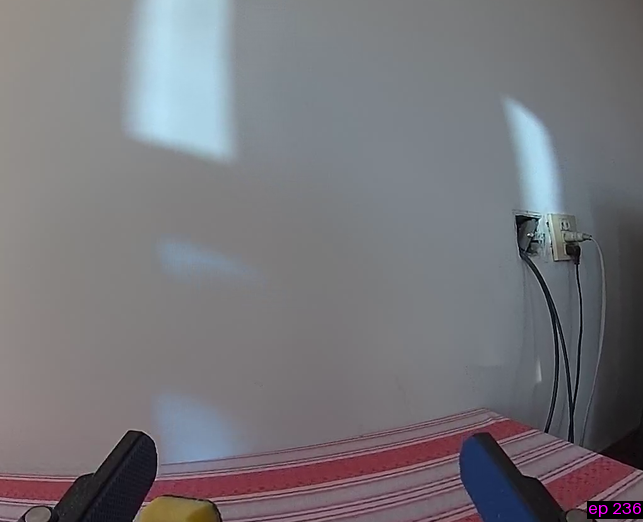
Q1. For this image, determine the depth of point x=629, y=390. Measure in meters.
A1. ~0.635 meters.

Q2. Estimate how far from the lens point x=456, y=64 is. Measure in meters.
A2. ~0.545 meters.

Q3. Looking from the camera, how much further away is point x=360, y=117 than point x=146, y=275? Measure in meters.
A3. ~0.079 meters.

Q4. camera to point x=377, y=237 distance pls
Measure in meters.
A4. ~0.480 meters.

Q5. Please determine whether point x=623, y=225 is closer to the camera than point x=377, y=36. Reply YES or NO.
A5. NO.

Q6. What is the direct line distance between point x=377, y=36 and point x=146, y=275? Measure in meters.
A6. ~0.462 meters.

